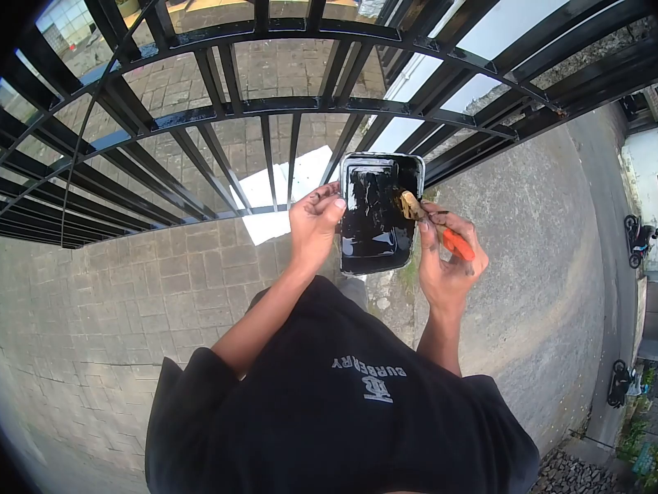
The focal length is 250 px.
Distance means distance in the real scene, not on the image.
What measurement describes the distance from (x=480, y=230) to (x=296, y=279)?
1.976m

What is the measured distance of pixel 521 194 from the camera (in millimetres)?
2009

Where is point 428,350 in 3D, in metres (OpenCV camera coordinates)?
(0.145, 0.153, 0.330)

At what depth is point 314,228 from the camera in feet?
1.058

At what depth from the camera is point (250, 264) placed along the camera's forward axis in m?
1.427

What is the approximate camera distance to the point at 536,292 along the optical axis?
199.0 cm

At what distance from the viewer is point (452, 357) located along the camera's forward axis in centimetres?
31.9

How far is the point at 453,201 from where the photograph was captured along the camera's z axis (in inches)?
68.45

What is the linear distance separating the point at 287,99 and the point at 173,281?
133.6cm

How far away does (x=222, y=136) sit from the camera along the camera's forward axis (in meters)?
1.410

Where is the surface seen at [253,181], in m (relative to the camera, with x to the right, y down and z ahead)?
(-0.445, -0.382, 1.406)

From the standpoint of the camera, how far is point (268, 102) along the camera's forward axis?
1.403ft

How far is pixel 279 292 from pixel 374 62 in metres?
2.086

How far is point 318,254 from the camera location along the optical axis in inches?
12.89

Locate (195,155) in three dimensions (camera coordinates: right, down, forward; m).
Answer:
(-0.341, -0.229, 0.544)

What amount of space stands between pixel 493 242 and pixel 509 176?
2.542 feet

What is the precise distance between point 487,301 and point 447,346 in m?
1.905
